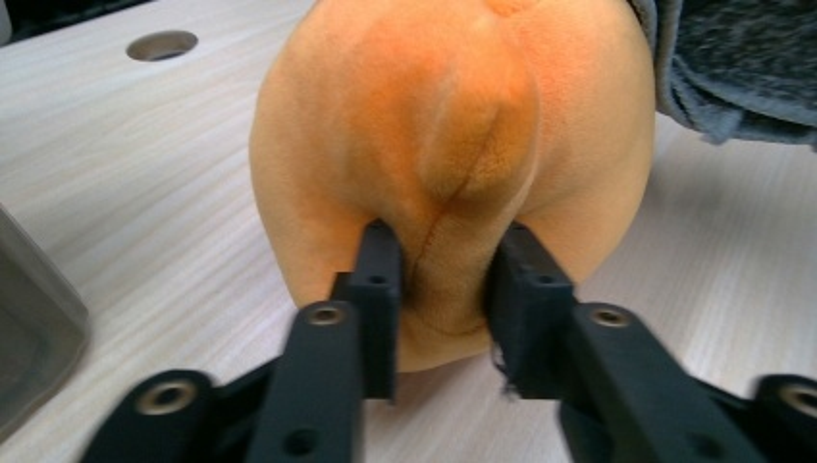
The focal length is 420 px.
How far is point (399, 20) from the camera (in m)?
0.08
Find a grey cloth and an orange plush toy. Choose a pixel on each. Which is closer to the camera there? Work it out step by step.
Grey cloth: at (733, 47), depth ≈ 13.6 cm
Orange plush toy: at (455, 120), depth ≈ 7.4 cm
Comparison: 7.4 < 13.6
Answer: orange plush toy
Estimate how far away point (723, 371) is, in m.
0.15
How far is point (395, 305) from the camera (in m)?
0.08
